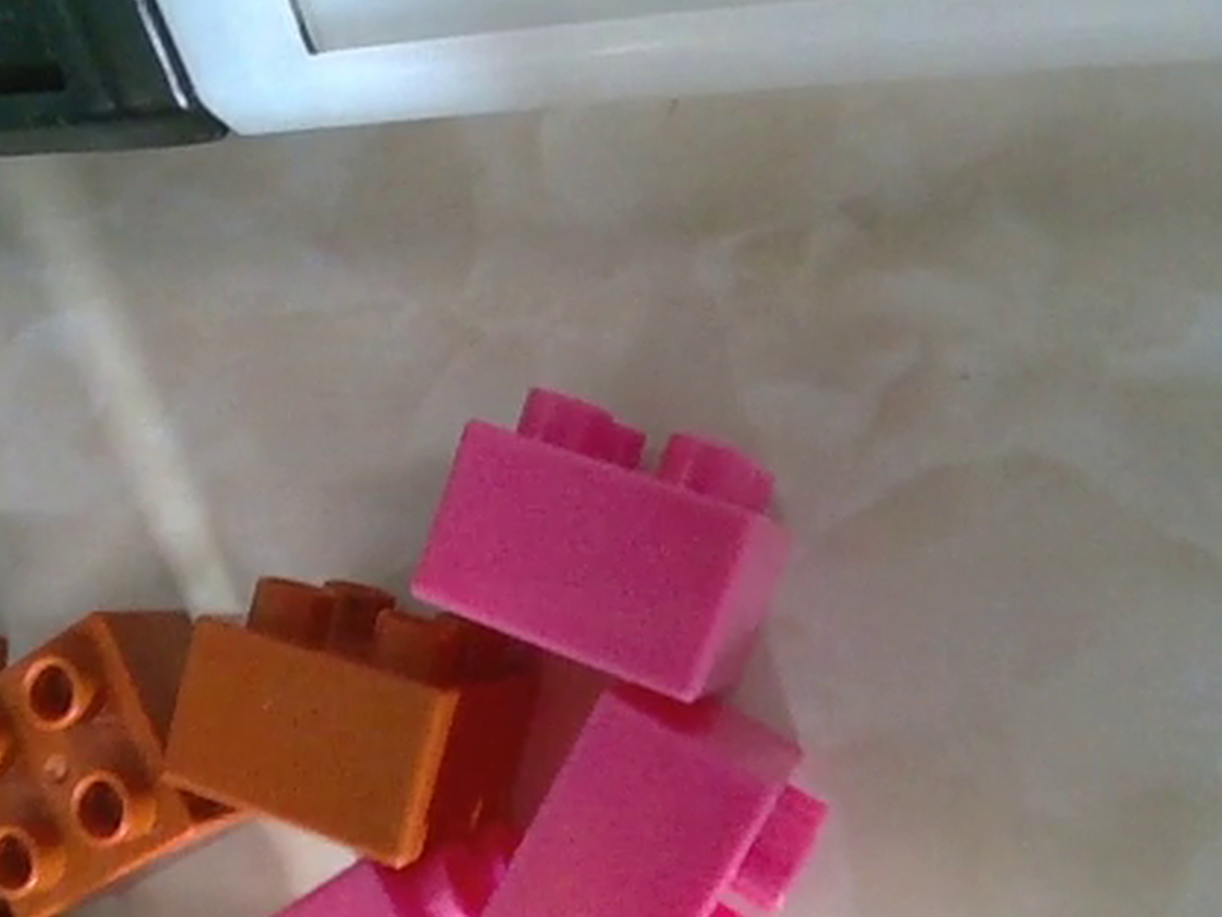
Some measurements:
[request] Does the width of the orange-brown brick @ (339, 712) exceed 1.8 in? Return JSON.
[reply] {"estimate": false}
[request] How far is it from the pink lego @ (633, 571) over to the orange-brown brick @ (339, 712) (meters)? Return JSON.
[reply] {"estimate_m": 0.035}
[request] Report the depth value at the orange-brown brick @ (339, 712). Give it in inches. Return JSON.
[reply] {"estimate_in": 4.8}
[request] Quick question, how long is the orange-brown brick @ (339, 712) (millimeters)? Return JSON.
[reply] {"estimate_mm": 40}
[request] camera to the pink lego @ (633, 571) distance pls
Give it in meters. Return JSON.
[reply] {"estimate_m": 0.112}
